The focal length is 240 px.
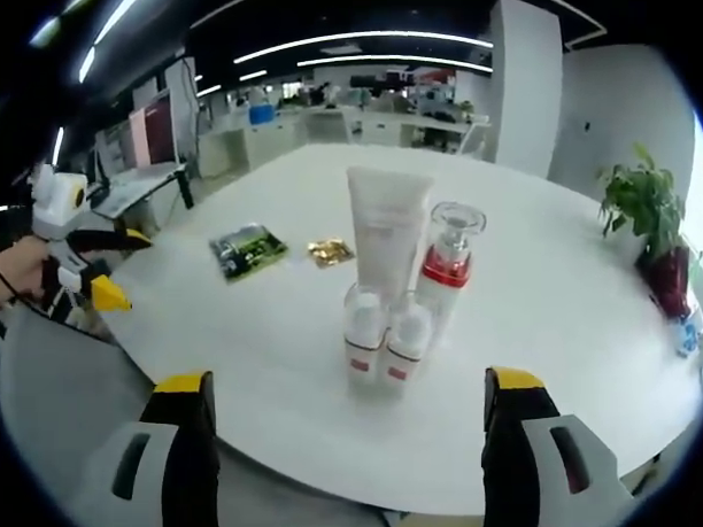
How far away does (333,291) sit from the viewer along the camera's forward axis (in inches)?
13.19

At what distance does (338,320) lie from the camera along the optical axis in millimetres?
294

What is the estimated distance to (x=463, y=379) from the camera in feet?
0.729

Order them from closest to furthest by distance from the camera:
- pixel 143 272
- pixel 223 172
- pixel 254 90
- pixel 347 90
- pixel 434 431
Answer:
1. pixel 434 431
2. pixel 143 272
3. pixel 223 172
4. pixel 254 90
5. pixel 347 90

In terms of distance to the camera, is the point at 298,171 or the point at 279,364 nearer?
the point at 279,364

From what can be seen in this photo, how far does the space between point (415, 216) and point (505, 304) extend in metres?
0.240

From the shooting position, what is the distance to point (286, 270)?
0.372m

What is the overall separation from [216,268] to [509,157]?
9.438ft

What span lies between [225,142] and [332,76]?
287.8 cm

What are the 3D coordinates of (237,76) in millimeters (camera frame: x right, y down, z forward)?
(-2452, -4079, 3676)

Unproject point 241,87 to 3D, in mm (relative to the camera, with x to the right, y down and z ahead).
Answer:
(-2375, -3861, 3899)

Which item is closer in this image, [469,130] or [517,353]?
[517,353]

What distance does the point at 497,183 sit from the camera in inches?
27.61

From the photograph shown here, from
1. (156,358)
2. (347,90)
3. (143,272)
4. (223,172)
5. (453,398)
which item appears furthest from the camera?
(347,90)

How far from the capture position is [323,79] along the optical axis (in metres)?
4.152

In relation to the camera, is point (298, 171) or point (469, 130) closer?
point (298, 171)

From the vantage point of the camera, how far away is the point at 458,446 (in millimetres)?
165

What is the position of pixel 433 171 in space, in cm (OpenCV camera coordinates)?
(27.8, -31.1, 75.2)

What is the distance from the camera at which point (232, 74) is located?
11.799ft

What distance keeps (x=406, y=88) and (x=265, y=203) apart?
497.0 centimetres

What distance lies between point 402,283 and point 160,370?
315 millimetres

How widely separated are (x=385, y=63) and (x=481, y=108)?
2.178m

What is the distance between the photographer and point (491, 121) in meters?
2.174
